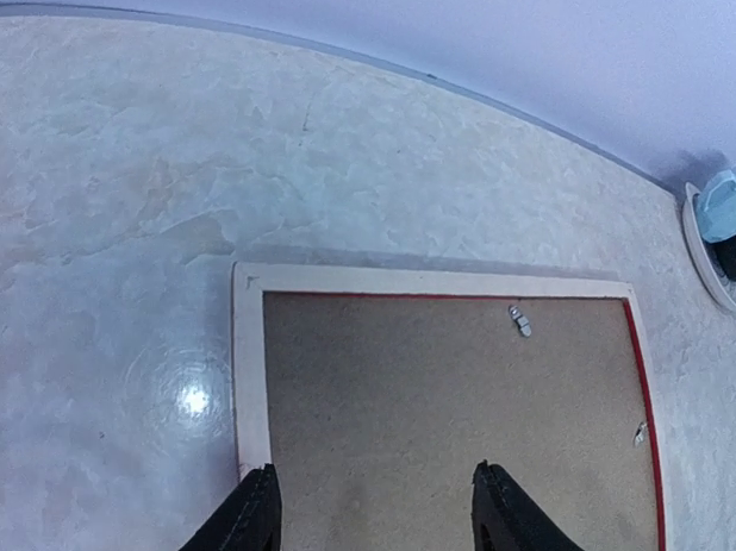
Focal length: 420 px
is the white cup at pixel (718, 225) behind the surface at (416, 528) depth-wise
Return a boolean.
True

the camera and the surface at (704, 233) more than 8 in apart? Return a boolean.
True

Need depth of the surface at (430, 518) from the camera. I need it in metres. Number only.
0.20

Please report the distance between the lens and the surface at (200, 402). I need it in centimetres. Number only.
19

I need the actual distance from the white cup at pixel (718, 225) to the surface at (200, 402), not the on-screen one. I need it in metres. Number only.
0.62

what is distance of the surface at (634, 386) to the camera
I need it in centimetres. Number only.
30

